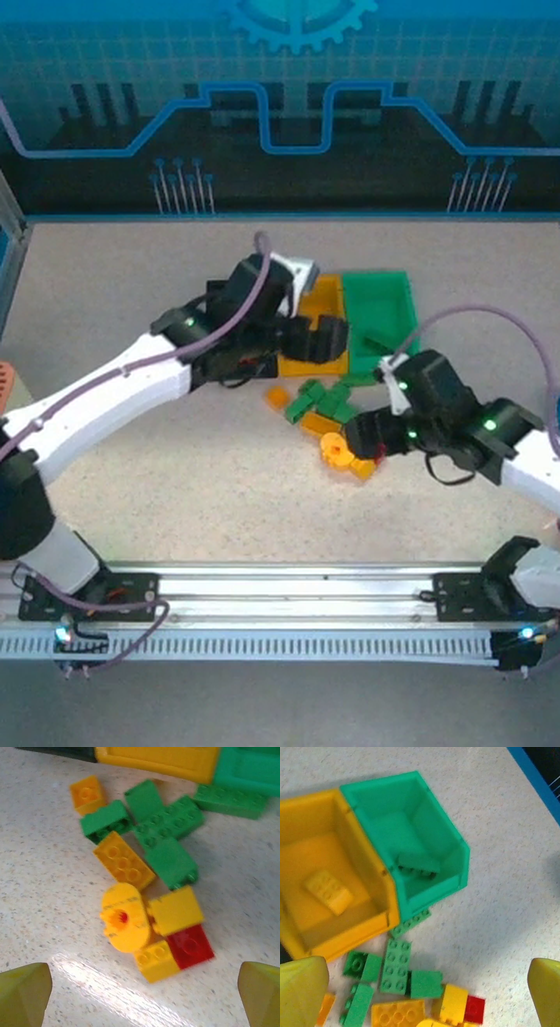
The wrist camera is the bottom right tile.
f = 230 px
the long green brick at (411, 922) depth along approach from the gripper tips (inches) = 7.3
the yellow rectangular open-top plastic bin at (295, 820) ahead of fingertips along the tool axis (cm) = 20.7
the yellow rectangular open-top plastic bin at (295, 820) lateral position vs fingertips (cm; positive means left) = 15.9
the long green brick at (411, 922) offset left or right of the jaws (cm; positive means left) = 2.3
